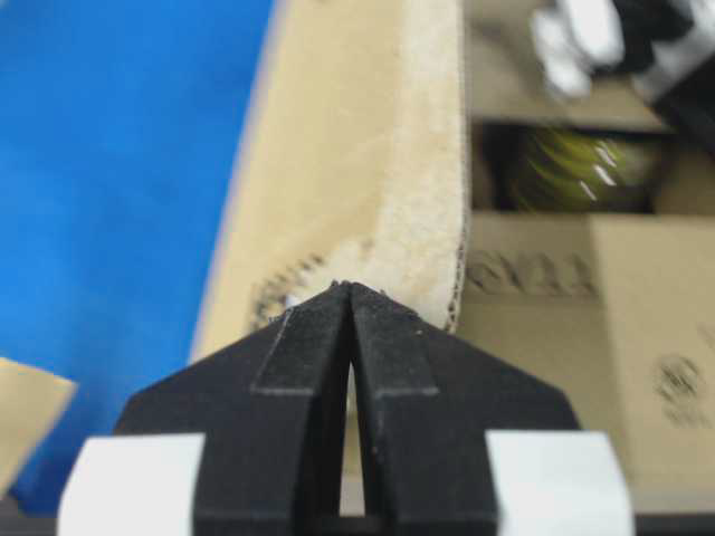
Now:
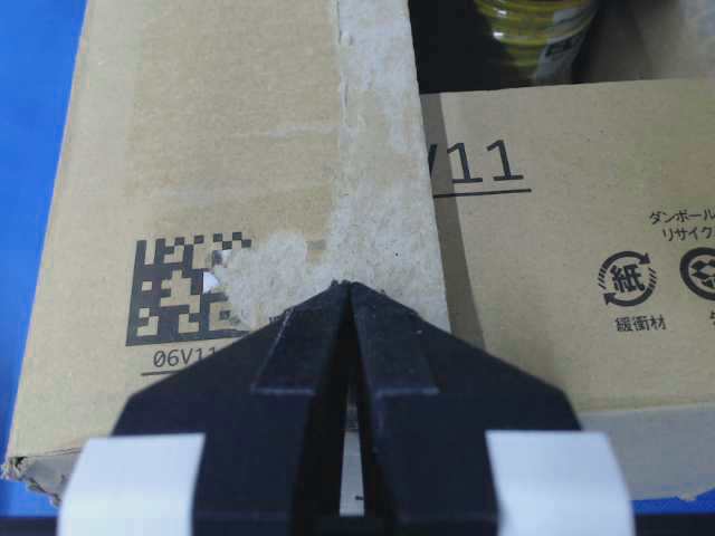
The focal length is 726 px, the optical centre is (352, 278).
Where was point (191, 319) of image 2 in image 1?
hidden
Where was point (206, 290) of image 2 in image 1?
hidden
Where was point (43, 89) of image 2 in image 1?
[185, 185]
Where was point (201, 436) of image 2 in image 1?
on the gripper
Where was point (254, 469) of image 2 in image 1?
on the gripper
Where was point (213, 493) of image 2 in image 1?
on the gripper
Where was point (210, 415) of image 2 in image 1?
on the gripper
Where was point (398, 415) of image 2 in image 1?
on the gripper
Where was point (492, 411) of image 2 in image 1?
on the gripper
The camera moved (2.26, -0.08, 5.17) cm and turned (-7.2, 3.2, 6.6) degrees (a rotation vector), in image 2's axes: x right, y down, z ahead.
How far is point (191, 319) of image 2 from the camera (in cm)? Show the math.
In image 1: hidden, so can't triangulate
Depth by eye: about 15.4 cm
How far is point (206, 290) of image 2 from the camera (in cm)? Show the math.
In image 1: hidden, so can't triangulate
Depth by eye: about 15.7 cm
